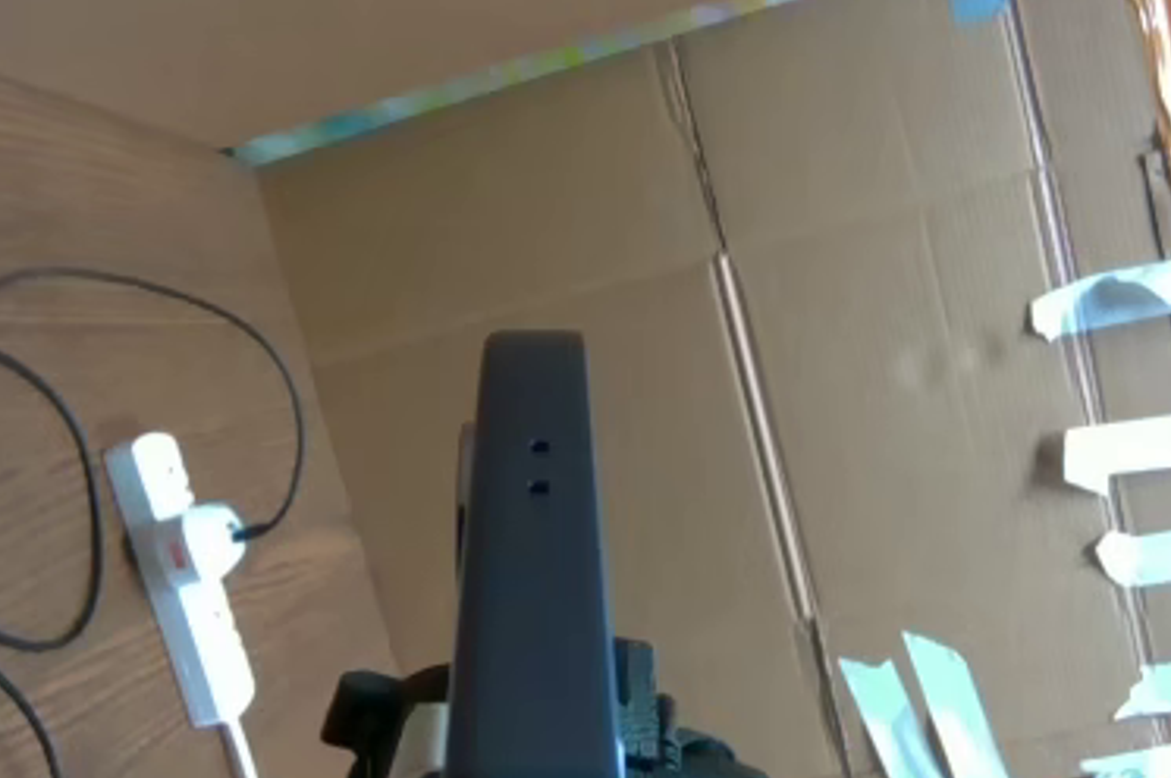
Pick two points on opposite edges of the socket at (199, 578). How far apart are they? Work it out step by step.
Real size: about 20.7 cm
Edges: (149, 435), (246, 710)
Size in pixels = sqrt((246 - 149)^2 + (710 - 435)^2) = 292 px
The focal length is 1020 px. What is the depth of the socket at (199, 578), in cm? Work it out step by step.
Distance = focal length * real size / size in pixels = 1020 * 20.7 / 292 = 72.3 cm
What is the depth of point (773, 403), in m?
1.012
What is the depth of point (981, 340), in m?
0.977
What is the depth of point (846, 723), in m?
1.049
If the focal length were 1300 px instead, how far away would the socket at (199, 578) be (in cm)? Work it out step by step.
Distance = focal length * real size / size in pixels = 1300 * 20.7 / 292 = 92.2 cm
